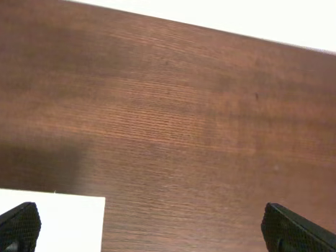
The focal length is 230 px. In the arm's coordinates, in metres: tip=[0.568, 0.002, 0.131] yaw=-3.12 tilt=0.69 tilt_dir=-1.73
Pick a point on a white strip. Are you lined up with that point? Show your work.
White strip: at (323, 21)
Spot straight below the gripper: (127, 199)
Gap right in the picture: about 0.203 m
Gap up in the picture: about 0.189 m
Picture right, in the arm's axes = (cos(yaw), sin(yaw)) = (cos(-3.12), sin(-3.12)) = (-1.000, -0.022)
Picture up, in the arm's axes = (-sin(yaw), cos(yaw)) = (0.022, -1.000)
Move = gap right * picture right + gap up * picture up = 0.203 * (-1.000, -0.022) + 0.189 * (0.022, -1.000) = (-0.199, -0.193) m
New position = tip + move = (0.568, 0.002) + (-0.199, -0.193) = (0.369, -0.191) m
Length of the move = sqrt((-0.199)^2 + (-0.193)^2) = 0.277 m
Lined up (within 0.02 m)? 0.277 >= 0.02, so no
